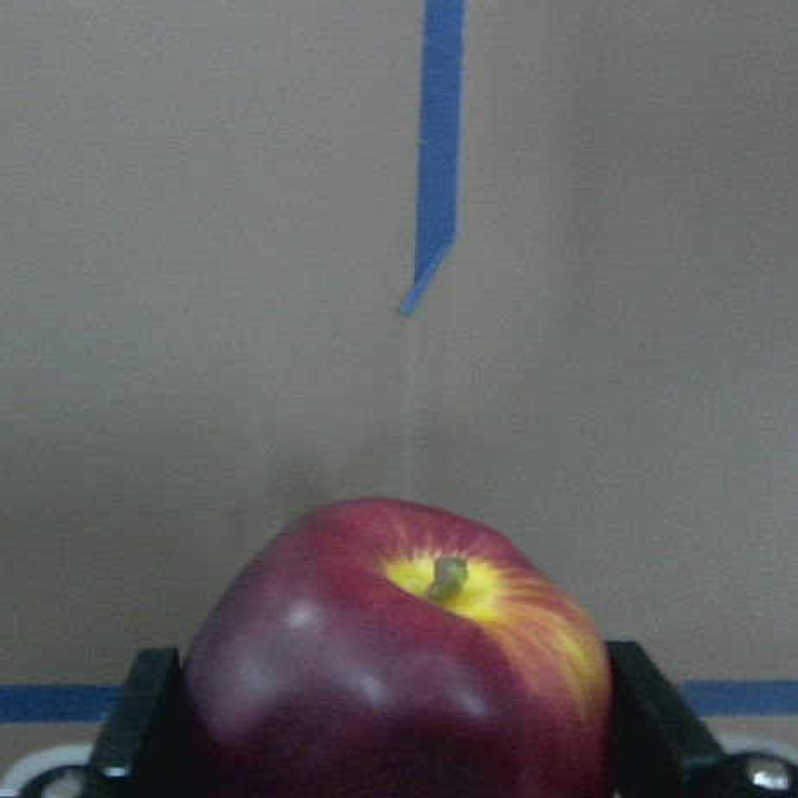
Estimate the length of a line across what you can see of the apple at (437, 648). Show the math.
True span ≈ 7.3 cm
Edges: (190, 648), (603, 648)
Apparent span = 603 − 190 = 413 px
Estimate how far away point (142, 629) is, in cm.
21.2
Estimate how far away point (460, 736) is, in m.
0.123
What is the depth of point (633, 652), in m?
0.141
